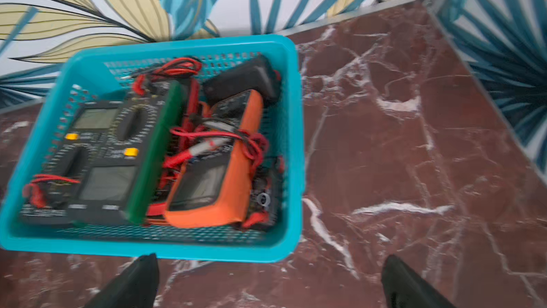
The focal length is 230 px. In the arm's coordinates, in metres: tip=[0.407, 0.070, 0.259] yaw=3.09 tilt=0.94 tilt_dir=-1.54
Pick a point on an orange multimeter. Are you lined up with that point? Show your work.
Orange multimeter: at (205, 188)
Where the gripper would land if lowered straight down: (289, 263)
Gap right in the picture ≈ -0.073 m
Gap up in the picture ≈ 0.060 m
Picture right, in the arm's axes = (cos(yaw), sin(yaw)) = (cos(3.09), sin(3.09)) = (-0.999, 0.052)
Picture up, in the arm's axes = (-sin(yaw), cos(yaw)) = (-0.052, -0.999)
Move = gap right * picture right + gap up * picture up = -0.073 * (-0.999, 0.052) + 0.060 * (-0.052, -0.999) = (0.070, -0.064) m
Target = tip + move = (0.407, 0.070) + (0.070, -0.064) = (0.477, 0.006) m
Length of the move = sqrt(0.070^2 + (-0.064)^2) = 0.095 m
Lined up (within 0.02 m)? 0.095 >= 0.02, so no
